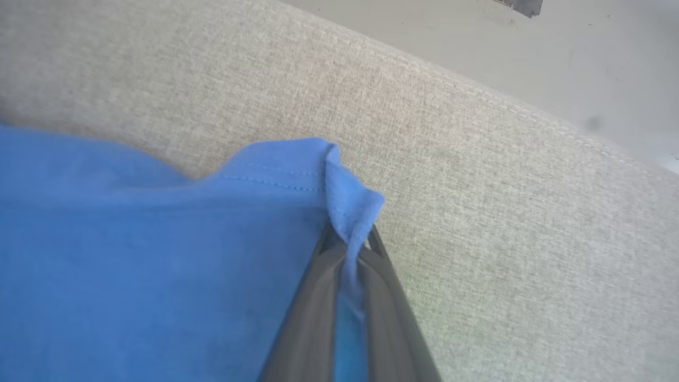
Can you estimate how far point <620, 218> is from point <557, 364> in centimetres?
Approximately 9.0 cm.
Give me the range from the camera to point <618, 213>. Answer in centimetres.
Approximately 14.6 cm.
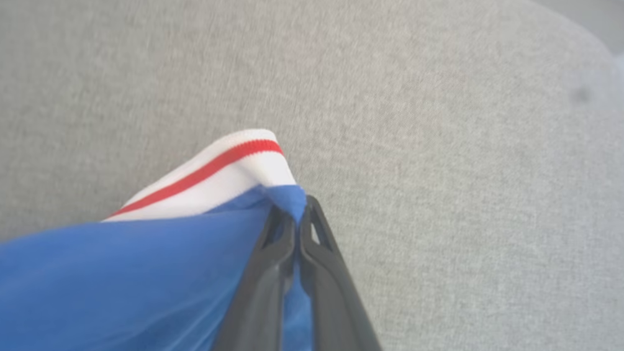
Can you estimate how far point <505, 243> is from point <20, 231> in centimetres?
Approximately 26.8 cm.
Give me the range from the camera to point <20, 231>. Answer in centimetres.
Approximately 12.7 cm.
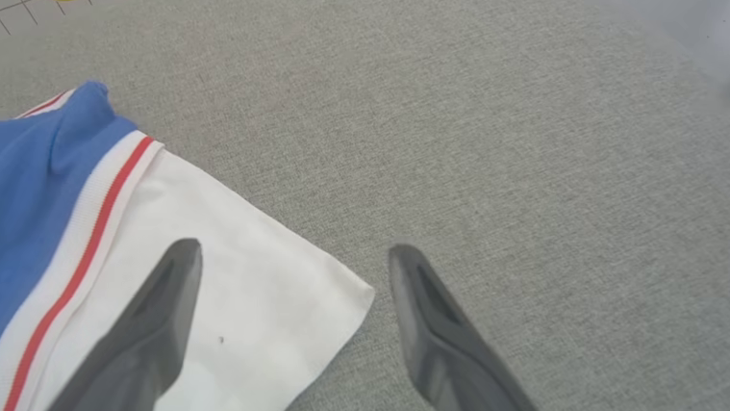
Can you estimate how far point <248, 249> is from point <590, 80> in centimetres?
Approximately 18.7 cm.
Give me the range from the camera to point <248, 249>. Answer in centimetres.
Approximately 18.3 cm.
